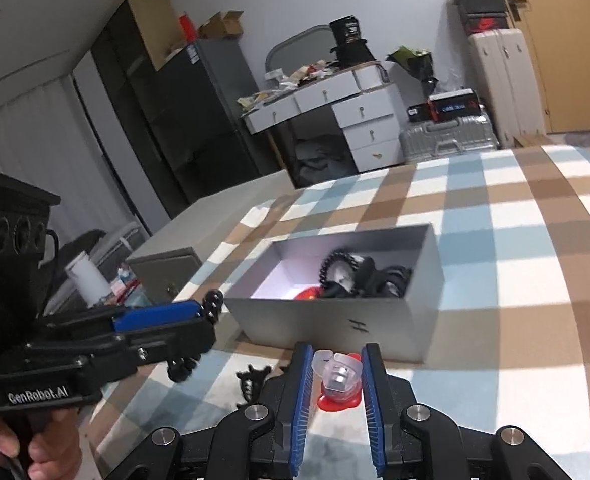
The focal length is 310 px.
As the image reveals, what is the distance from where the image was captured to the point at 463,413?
0.15 metres

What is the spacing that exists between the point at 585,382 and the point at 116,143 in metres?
3.43

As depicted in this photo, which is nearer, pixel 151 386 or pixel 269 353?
pixel 269 353

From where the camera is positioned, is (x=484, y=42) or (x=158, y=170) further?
(x=158, y=170)

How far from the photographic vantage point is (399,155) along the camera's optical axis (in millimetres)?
1684

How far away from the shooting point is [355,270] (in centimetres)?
28.8

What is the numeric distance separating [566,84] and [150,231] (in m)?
3.95

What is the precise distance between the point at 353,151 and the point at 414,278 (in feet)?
5.67

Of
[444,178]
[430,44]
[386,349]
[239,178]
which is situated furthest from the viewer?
[239,178]

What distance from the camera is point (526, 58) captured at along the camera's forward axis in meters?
1.01

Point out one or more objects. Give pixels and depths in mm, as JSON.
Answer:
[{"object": "box", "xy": [329, 322], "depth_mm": 222}, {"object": "black clip", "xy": [251, 380], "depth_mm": 232}]

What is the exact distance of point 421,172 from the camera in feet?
1.72

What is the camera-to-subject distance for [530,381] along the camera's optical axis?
5.47 inches

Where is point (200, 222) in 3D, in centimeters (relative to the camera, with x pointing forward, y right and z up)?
(71.5, -22.7, 4.5)

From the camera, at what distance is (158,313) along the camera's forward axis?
0.17 meters

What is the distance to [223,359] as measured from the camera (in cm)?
30.7

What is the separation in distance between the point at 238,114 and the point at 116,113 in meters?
1.47

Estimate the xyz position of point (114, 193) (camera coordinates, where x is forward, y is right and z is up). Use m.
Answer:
(2.985, -2.008, 0.549)
